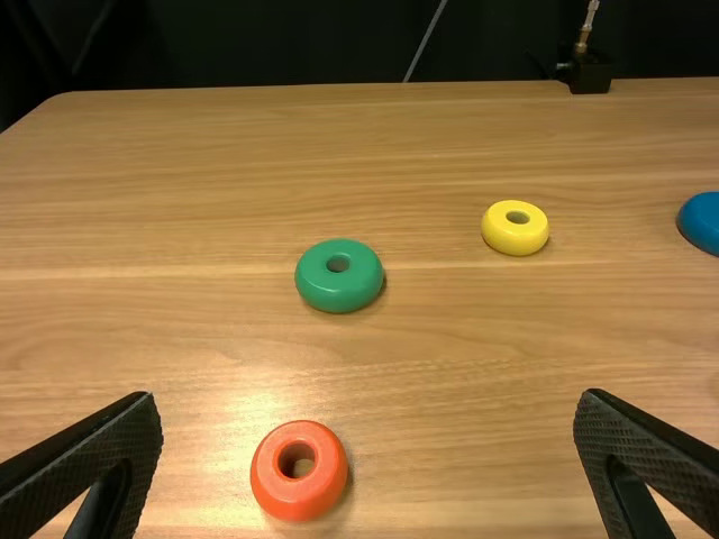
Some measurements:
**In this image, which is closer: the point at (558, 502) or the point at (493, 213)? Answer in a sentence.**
For the point at (558, 502) versus the point at (493, 213), closer to the camera is the point at (558, 502).

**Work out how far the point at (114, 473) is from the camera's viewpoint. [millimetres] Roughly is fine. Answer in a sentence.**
The range from the camera to the point at (114, 473) is 67 mm.

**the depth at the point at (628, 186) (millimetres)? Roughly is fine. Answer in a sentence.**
In this image, the depth of the point at (628, 186) is roughly 383 mm.

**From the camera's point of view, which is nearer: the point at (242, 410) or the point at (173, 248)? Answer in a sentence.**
Of the point at (242, 410) and the point at (173, 248), the shallower in depth is the point at (242, 410).

